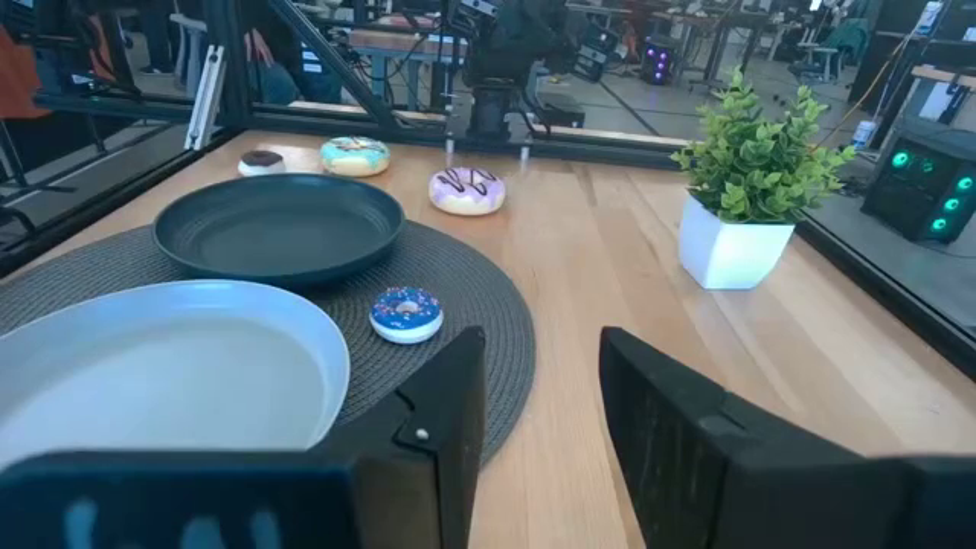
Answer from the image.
Query: Of the tiny blue-iced donut @ (x=404, y=314) and the small sprinkled donut @ (x=465, y=188), which sits deeper in the scene?
Result: The small sprinkled donut.
Query: Find the true width of the tiny blue-iced donut @ (x=404, y=314).
Result: 0.048 metres.
Query: Can I get the width of the small sprinkled donut @ (x=465, y=188)?
Result: 0.081 metres.
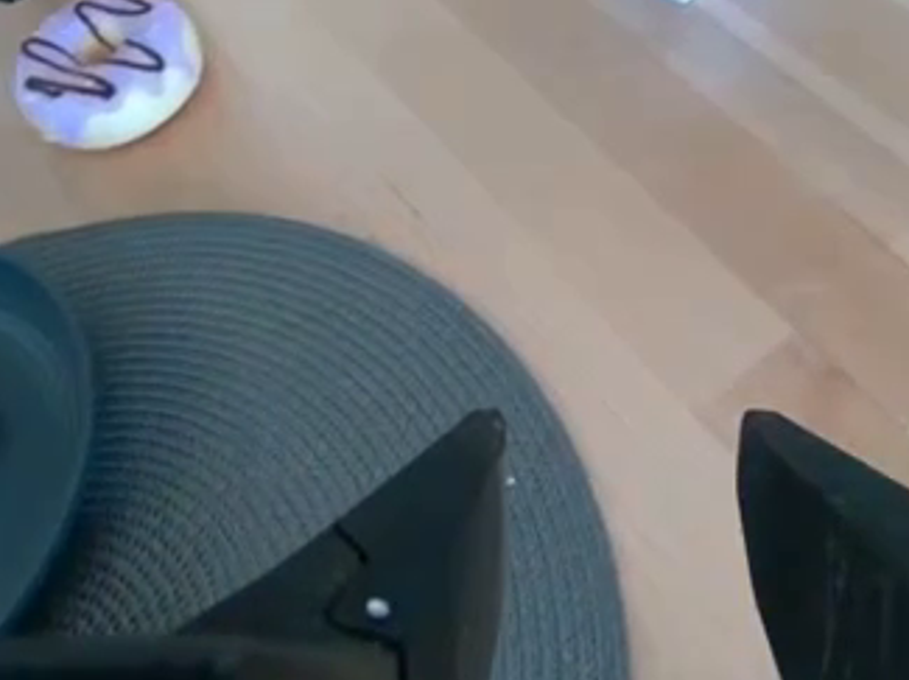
Query: Find the true width of the pink donut @ (x=110, y=62).
Result: 0.081 metres.
